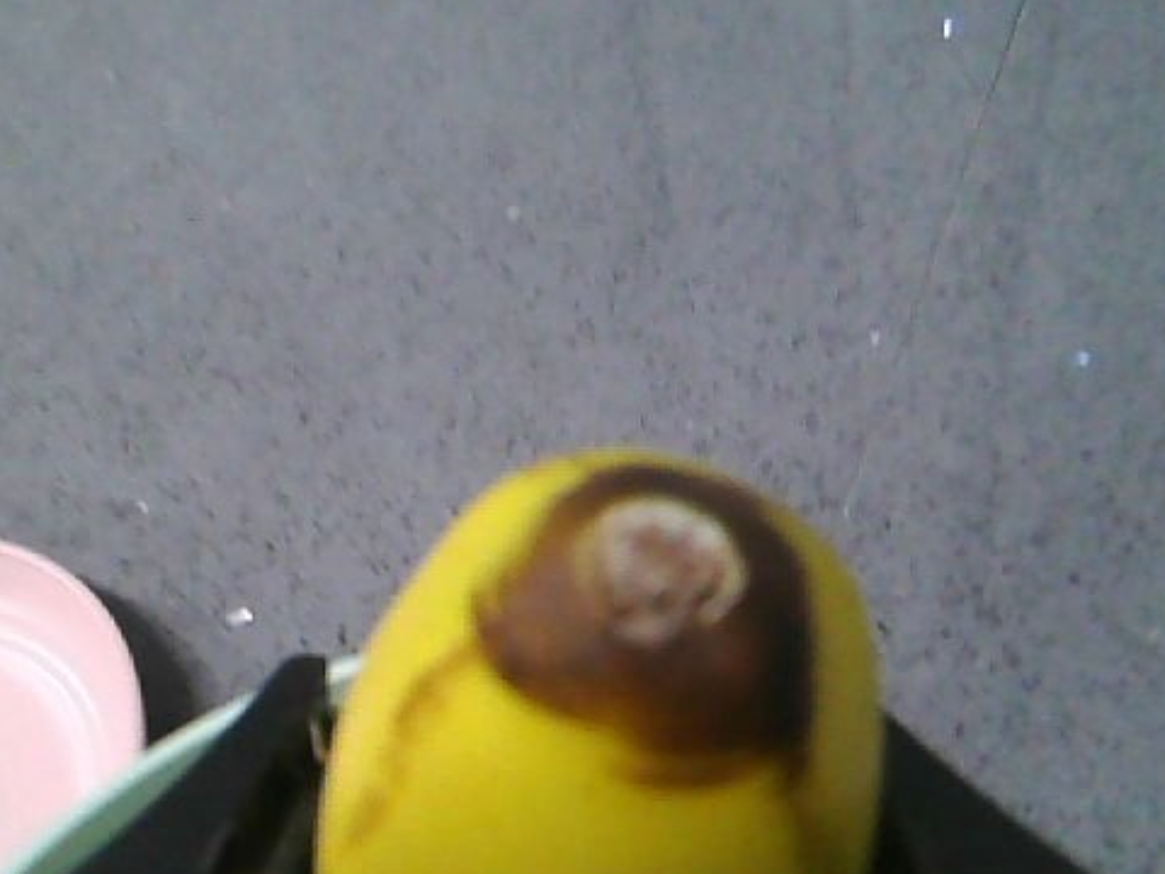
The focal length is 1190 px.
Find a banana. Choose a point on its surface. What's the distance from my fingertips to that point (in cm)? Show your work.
Where the fingertips would meet: pixel (559, 739), depth ≈ 11.7 cm
Banana: pixel (603, 768), depth ≈ 6.7 cm
Forward = object depth - fingertip depth = 6.7 - 11.7 = -5.0 cm
Right of the fingertips ≈ 0.1 cm
Down from the fingertips ≈ -1.2 cm
Straight-line distance = √(forward² + right² + down²) = √((-5.0)² + 0.1² + (-1.2)²) = 5.1 cm
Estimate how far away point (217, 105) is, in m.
0.56
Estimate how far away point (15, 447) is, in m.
0.42
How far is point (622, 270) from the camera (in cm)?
43.0
